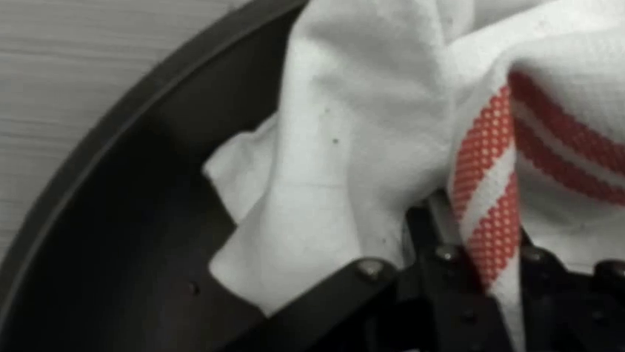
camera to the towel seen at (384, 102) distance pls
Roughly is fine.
approximately 15 centimeters

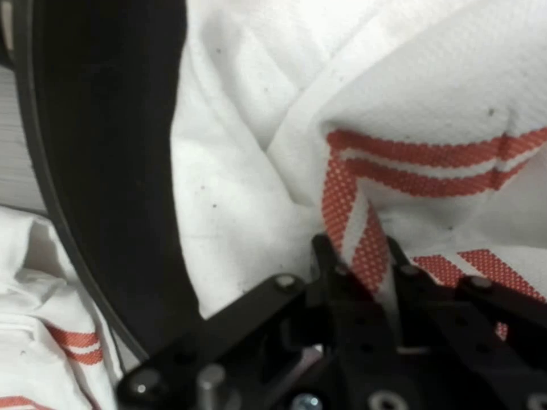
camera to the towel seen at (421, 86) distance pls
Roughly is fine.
approximately 14 centimeters

